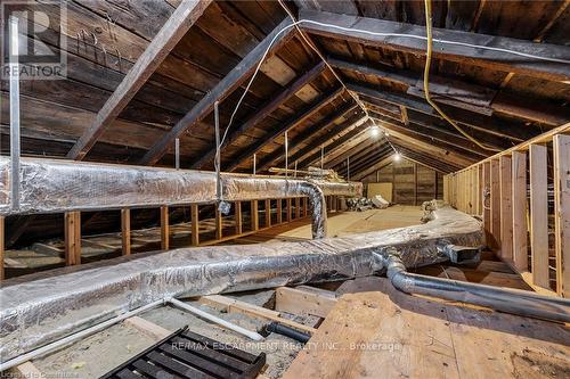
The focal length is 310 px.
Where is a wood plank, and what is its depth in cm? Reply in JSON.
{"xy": [221, 89], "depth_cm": 253.9}
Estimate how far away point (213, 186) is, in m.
2.138
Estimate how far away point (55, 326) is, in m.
1.477
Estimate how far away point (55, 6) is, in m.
1.656
